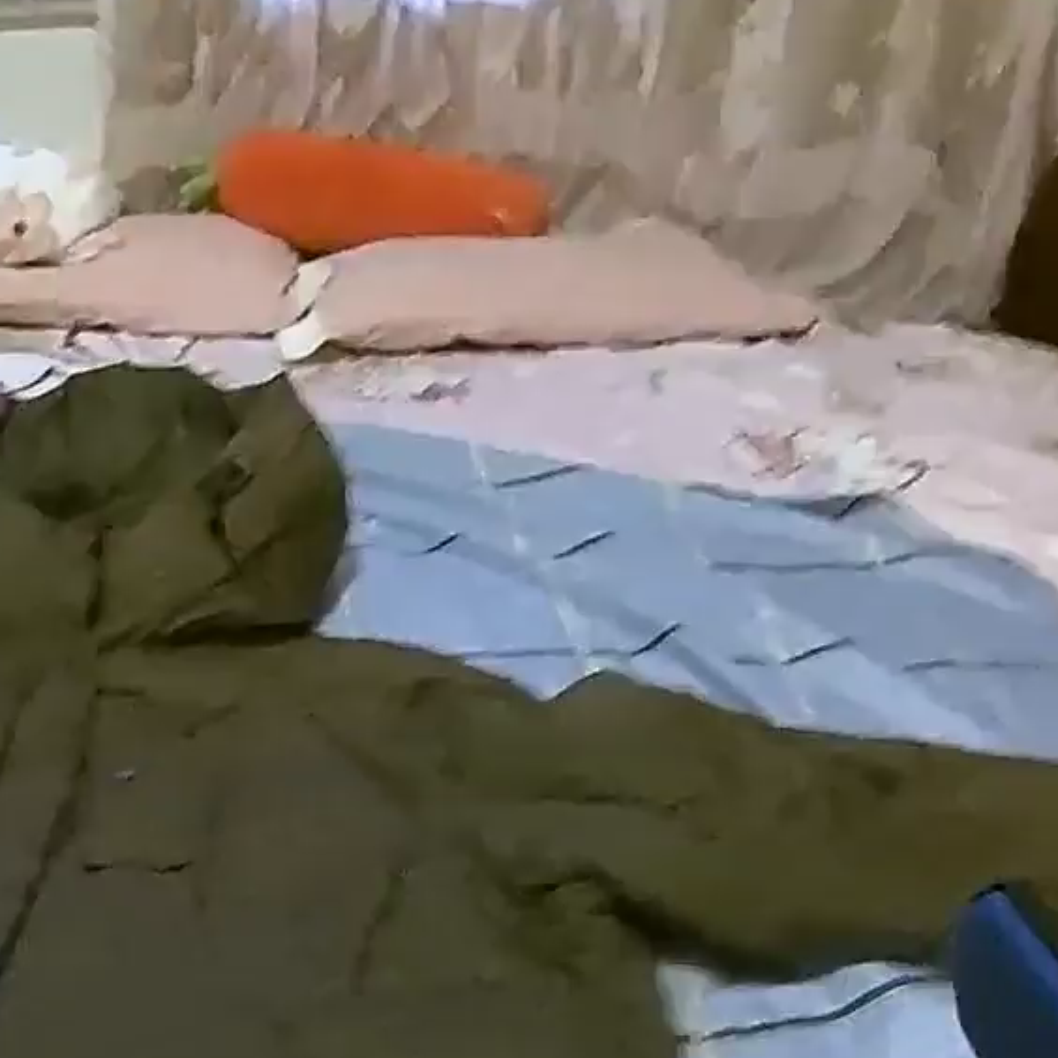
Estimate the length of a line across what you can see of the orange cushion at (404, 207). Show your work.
Actual span ≈ 49.7 cm
Opposite edges: (217, 180), (544, 228)
Span in pixels = √((544 − 217)² + (228 − 180)²) = 331 px
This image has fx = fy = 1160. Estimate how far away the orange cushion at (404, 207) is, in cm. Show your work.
Distance = focal length × actual span ÷ span in pixels = 1160 × 49.7 ÷ 331 = 174.2 cm
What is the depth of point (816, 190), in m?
1.78
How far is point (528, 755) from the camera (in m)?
0.52
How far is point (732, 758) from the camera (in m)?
0.52
